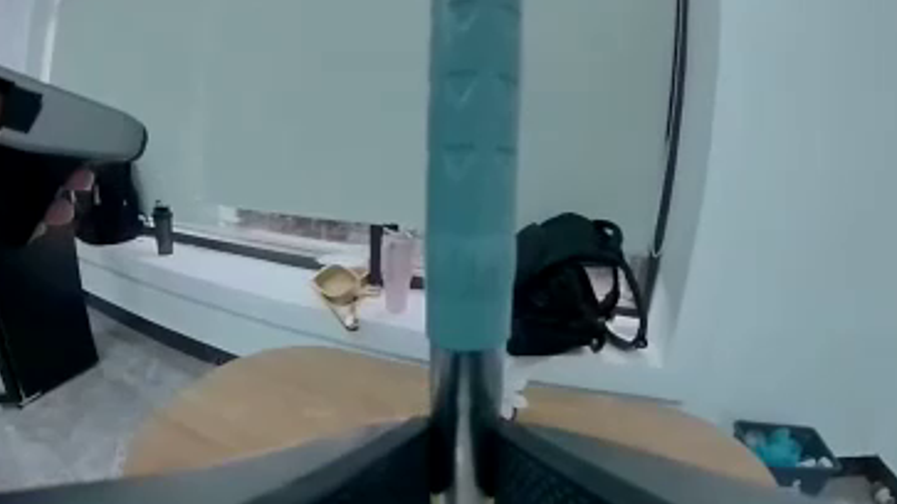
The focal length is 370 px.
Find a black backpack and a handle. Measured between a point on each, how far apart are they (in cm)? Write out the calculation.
Black backpack: at (562, 312), depth ≈ 88.5 cm
Handle: at (473, 92), depth ≈ 7.8 cm
Offset in the image plane ≈ 30.7 cm
Depth offset = 88.5 - 7.8 = 80.7 cm
Total distance = √(offset in the image plane² + depth offset²) = √(30.7² + 80.7²) = 86.3 cm
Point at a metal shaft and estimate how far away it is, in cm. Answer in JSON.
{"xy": [468, 384], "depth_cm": 9.3}
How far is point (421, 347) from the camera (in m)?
1.036
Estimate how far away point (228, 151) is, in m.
1.312
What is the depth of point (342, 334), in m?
1.100
